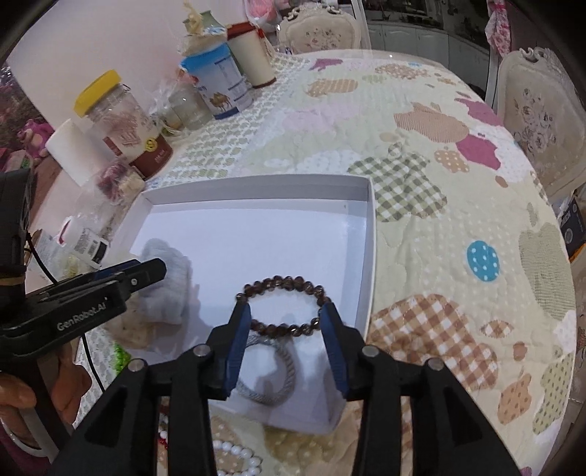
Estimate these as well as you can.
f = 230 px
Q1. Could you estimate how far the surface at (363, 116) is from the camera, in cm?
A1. About 28.5cm from the camera.

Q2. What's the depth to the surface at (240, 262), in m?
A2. 0.218m, roughly.

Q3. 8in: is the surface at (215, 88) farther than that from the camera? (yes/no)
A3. Yes

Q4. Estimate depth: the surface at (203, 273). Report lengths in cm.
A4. Looks like 22.6cm.

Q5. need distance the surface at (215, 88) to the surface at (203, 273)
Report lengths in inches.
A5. 14.9in

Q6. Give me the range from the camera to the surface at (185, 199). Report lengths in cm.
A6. Approximately 29.2cm.

